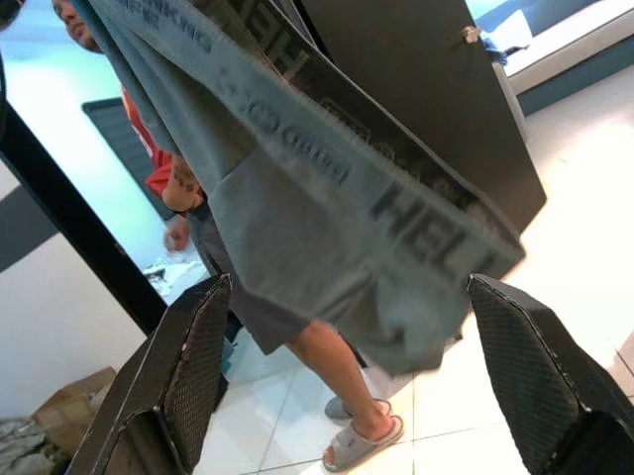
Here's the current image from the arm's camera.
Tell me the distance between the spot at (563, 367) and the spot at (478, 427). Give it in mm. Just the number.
1043

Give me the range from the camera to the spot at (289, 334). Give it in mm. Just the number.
954

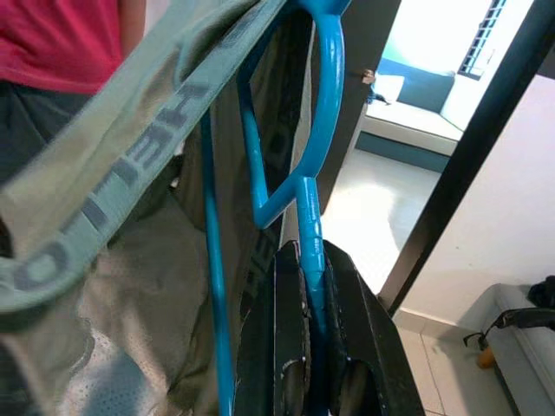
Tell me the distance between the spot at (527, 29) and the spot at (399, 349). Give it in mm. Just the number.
1188

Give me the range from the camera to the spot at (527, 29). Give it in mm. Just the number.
938

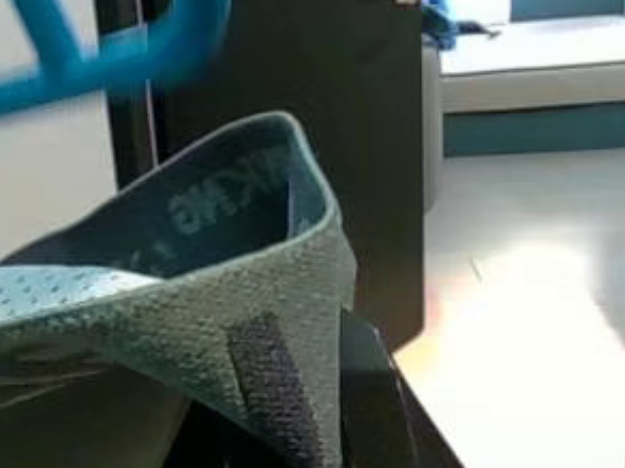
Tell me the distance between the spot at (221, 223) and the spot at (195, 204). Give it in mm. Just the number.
6

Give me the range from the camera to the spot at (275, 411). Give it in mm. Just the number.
69

